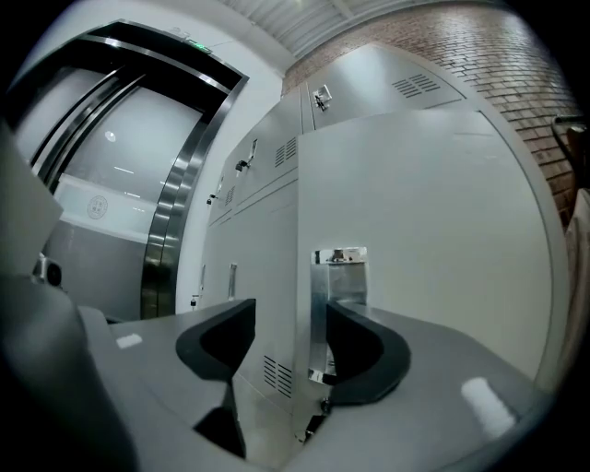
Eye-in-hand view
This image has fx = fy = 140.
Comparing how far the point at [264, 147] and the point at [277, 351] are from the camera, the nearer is the point at [277, 351].
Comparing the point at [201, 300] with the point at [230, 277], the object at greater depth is the point at [201, 300].
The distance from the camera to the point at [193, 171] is 23.4 inches.
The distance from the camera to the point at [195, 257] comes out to 21.8 inches.
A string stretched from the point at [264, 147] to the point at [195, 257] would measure 21.5 inches.
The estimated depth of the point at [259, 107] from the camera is 43.2 inches.
